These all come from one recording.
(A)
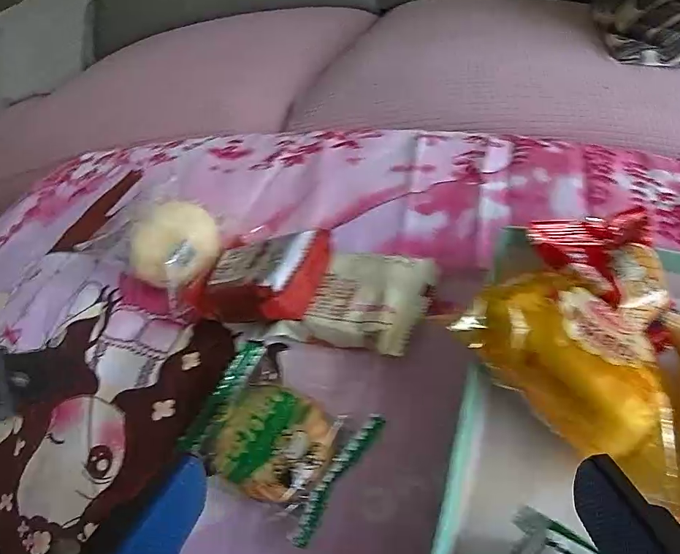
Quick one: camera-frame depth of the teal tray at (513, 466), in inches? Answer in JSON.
{"value_in": 6}
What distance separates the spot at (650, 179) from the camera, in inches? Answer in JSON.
{"value_in": 11}
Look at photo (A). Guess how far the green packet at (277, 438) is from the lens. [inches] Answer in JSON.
{"value_in": 7}
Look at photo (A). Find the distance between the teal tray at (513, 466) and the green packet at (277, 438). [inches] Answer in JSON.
{"value_in": 4}
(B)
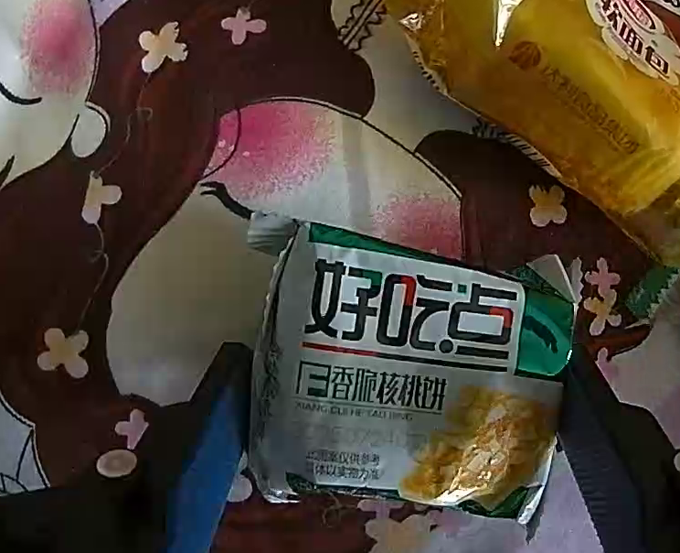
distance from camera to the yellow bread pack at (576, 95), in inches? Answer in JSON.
{"value_in": 4}
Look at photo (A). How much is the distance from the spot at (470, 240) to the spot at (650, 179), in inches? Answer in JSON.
{"value_in": 6}
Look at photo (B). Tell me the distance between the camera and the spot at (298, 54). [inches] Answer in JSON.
{"value_in": 5}
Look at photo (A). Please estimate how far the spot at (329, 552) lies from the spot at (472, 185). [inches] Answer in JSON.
{"value_in": 9}
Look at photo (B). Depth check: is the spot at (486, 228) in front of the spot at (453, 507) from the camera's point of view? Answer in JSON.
{"value": false}
